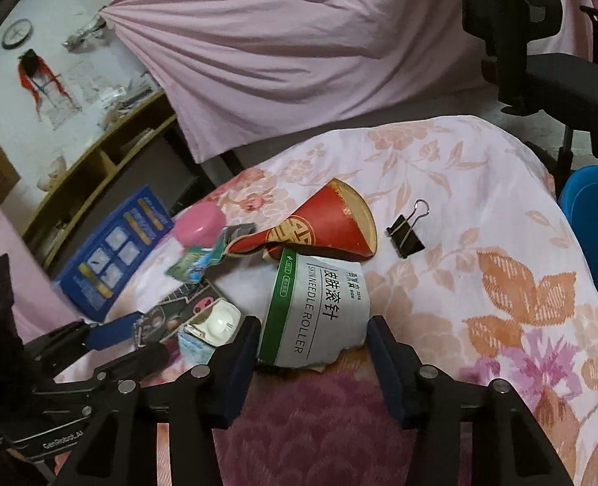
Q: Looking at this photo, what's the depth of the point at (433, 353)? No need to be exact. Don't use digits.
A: nine centimetres
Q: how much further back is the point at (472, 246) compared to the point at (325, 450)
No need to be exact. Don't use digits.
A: four centimetres
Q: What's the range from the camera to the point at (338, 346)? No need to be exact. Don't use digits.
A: eleven centimetres
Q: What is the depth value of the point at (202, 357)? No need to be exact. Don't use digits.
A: thirteen centimetres
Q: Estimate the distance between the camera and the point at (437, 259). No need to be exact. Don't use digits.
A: thirteen centimetres
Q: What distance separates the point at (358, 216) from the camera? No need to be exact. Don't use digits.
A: fourteen centimetres
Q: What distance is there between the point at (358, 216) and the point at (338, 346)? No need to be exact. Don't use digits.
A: seven centimetres
